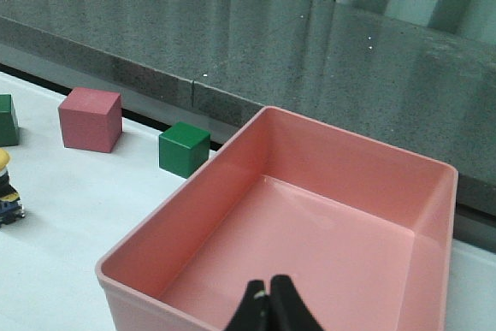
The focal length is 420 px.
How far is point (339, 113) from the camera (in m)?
0.565
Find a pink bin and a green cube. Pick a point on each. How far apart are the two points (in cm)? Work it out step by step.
Pink bin: at (330, 207), depth ≈ 54.9 cm
Green cube: at (184, 144), depth ≈ 52.9 cm
Offset in the image plane ≈ 20.3 cm
Depth offset = 54.9 - 52.9 = 2.0 cm
Total distance = √(offset in the image plane² + depth offset²) = √(20.3² + 2.0²) = 20.4 cm
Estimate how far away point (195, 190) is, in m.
0.397
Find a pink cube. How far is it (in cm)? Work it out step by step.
Pixel: (91, 113)
Edge pixels: (59, 115), (121, 123)
Span in pixels = √((121 - 59)² + (123 - 115)²) = 63 px
Real span ≈ 8.1 cm
Distance = focal length × real span / span in pixels = 420 × 8.1 / 63 = 54.0 cm
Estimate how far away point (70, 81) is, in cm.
65.6
